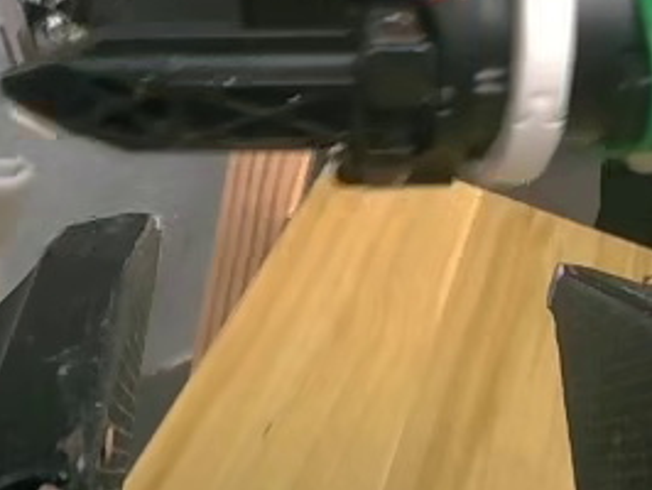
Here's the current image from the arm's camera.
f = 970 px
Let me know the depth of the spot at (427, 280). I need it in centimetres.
57.7 centimetres
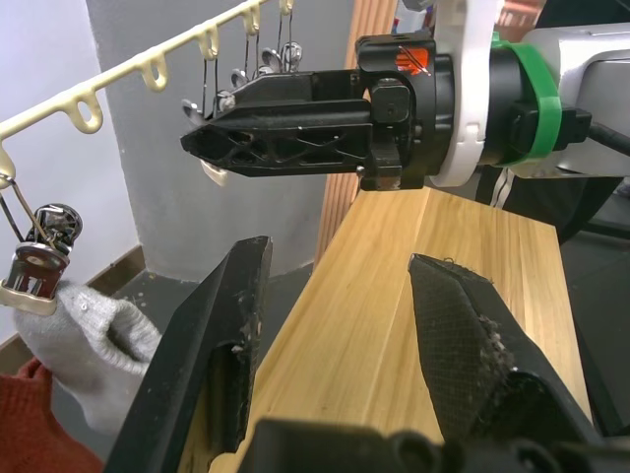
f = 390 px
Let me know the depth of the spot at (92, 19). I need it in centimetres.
79.6 centimetres
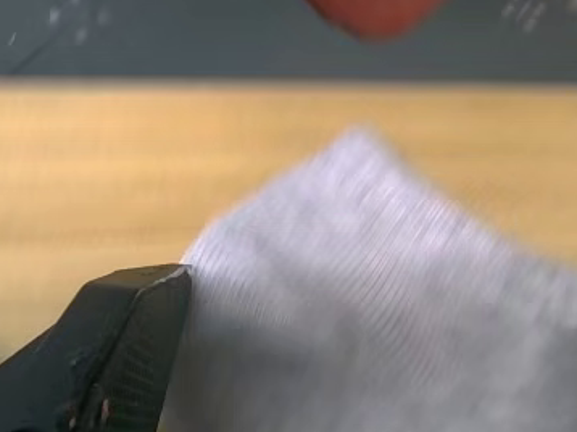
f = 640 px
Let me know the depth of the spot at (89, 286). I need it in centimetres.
8.4 centimetres
